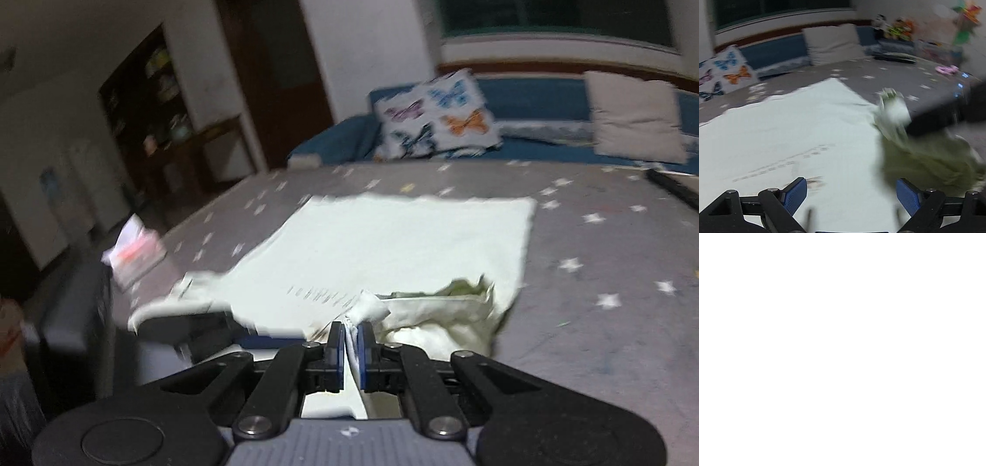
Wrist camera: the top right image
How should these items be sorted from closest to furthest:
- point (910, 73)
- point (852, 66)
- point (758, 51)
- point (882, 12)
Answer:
point (910, 73), point (852, 66), point (758, 51), point (882, 12)

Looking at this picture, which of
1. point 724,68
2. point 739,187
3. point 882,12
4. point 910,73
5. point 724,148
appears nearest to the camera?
point 739,187

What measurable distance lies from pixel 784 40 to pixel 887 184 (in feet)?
6.212

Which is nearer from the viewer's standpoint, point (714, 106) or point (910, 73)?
point (714, 106)

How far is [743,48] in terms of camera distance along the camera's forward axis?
159.3 cm

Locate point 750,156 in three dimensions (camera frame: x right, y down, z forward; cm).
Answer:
(-13.9, 5.6, 26.0)

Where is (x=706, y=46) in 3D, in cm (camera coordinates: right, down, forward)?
(-138.8, -74.9, 149.4)

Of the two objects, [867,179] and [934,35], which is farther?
[934,35]

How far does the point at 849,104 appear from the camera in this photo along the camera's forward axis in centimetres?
37.6

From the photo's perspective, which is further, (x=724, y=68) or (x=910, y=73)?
(x=724, y=68)

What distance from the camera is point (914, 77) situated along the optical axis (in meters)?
0.506

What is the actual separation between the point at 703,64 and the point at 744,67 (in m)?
0.420

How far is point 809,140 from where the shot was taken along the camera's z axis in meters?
0.283

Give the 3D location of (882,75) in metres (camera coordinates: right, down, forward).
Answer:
(0.115, -0.120, 0.534)

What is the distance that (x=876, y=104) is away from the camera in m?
0.371

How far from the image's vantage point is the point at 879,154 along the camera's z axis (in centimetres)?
23.9

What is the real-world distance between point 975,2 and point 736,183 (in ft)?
6.259

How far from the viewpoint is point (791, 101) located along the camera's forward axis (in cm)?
41.3

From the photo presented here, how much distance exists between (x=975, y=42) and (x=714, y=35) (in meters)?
2.831

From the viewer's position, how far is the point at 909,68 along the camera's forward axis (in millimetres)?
591

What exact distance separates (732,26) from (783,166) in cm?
254.6

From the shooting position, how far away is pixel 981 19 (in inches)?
45.25

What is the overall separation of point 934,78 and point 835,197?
18.34 inches
